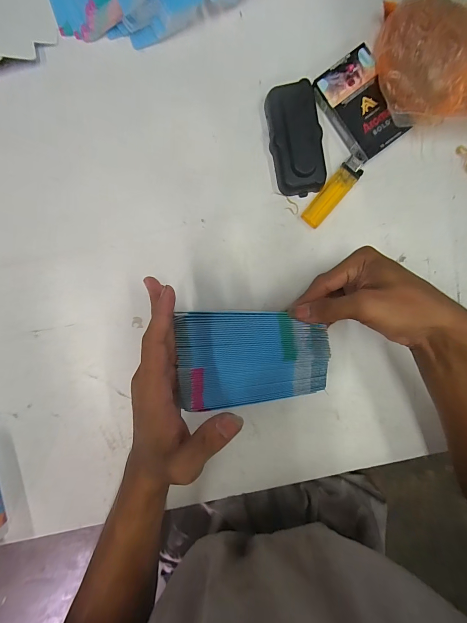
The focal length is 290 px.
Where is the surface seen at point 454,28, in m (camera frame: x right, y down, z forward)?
(0.211, -0.271, 0.273)

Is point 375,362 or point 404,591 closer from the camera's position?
point 404,591

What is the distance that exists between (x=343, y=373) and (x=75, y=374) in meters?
0.317

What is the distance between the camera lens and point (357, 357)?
13.09 inches

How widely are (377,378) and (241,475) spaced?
0.654 feet

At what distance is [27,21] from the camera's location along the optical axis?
11.24 inches

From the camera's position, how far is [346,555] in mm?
271

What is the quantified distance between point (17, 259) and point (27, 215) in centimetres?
5.1

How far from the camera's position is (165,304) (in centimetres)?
22.2

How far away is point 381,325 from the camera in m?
0.223

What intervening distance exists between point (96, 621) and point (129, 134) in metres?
0.471

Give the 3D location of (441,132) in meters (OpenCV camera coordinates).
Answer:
(0.224, -0.192, 0.307)

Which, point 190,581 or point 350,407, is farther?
point 350,407

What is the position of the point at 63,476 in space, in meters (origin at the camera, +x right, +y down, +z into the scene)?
(-0.206, 0.200, 0.346)

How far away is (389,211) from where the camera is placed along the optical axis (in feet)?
1.036

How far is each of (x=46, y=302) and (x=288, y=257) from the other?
0.940 ft

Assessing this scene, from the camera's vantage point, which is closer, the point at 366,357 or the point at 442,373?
the point at 442,373

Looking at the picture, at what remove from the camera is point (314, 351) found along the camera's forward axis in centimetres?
27.3

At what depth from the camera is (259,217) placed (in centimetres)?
31.9

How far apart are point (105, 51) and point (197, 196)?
0.171 meters

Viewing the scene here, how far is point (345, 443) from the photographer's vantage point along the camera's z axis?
0.339 m
